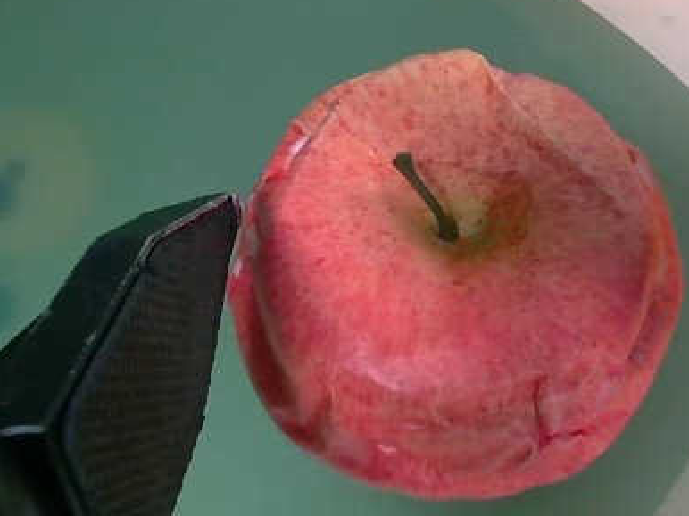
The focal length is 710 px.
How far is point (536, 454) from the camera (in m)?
0.09
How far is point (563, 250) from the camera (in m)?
0.09
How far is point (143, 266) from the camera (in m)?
0.07
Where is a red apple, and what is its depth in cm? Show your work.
Pixel: (470, 365)
Opposite edges: (251, 203), (661, 359)
Apparent span = sqrt((661 - 251)**2 + (359 - 203)**2) = 439 px
True span ~ 6.1 cm
Depth = focal length * true span / apparent span = 710 * 6.1 / 439 = 9.9 cm
